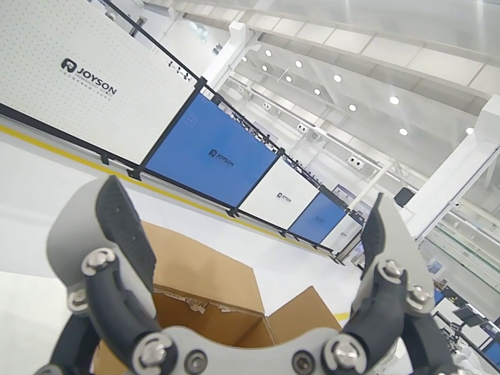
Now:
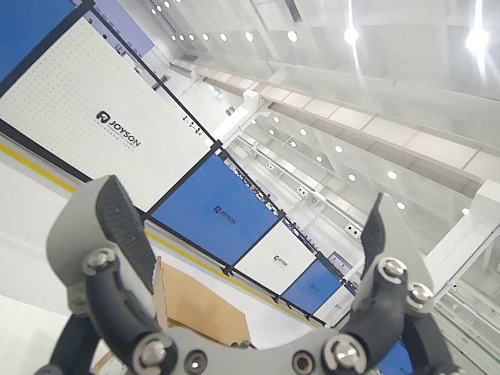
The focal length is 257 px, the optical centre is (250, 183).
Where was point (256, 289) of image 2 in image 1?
[262, 226]
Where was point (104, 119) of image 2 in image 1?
[70, 67]
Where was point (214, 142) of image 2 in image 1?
[198, 80]
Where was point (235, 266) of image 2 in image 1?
[239, 207]
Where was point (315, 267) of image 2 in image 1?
[319, 200]
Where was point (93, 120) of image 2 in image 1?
[59, 70]
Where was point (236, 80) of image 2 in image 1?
[219, 12]
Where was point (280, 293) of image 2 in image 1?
[287, 227]
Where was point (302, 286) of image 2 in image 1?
[308, 219]
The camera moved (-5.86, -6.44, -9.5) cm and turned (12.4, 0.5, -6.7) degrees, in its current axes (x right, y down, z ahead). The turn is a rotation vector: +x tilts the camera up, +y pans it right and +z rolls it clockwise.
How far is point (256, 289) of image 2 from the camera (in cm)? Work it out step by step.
In image 1: (262, 226)
Lens distortion: small
Corrected for the turn = (262, 226) rotated by (-12.4, -0.5, 6.7) degrees = (252, 287)
Parallax in x = 252 - 256 = -4 px, too small to triangulate
Depth by eye ~ 424.8 cm
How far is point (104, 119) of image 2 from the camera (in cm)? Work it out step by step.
In image 1: (70, 67)
Lens distortion: too large to triangulate
Depth by eye ~ 211.9 cm
